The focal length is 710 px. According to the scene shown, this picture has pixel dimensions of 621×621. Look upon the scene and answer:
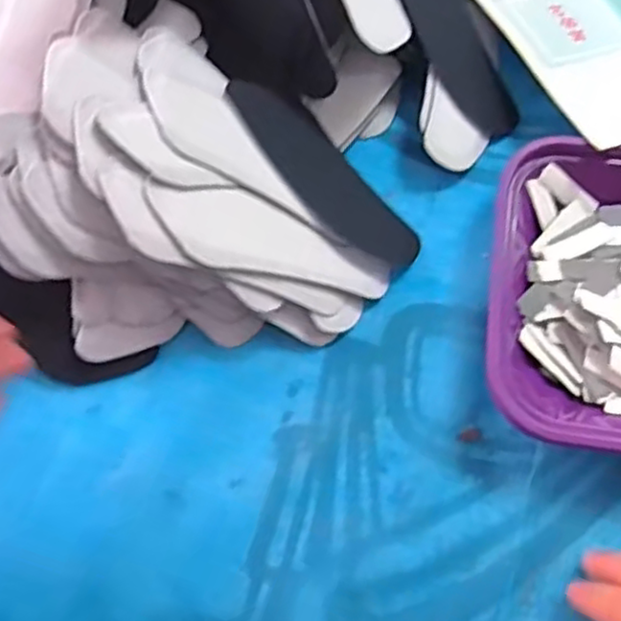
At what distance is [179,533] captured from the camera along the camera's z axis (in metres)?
0.392

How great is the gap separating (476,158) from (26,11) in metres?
0.278

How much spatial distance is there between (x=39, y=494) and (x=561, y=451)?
27.9cm

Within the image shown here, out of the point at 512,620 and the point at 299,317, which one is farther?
the point at 299,317

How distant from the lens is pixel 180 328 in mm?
426

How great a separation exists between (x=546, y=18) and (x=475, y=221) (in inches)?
6.20

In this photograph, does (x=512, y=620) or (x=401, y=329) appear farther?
(x=401, y=329)

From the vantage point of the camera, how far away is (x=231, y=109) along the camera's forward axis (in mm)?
408

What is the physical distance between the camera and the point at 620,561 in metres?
0.341

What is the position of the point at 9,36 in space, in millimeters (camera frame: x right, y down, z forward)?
(-167, -155, 417)

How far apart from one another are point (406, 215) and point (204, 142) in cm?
13.1

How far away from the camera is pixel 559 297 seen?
1.291ft

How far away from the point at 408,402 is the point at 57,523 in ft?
0.633

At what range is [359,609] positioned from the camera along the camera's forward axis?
0.370 metres

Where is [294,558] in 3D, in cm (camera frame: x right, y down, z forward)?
(-0.6, 12.6, 38.2)

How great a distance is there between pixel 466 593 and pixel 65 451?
8.88 inches

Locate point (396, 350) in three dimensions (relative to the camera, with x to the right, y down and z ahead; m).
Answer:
(0.051, 0.022, 0.410)

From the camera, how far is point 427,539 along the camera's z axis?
37.8 cm

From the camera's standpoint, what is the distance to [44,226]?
38.6cm

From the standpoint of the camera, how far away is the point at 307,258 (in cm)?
40.4
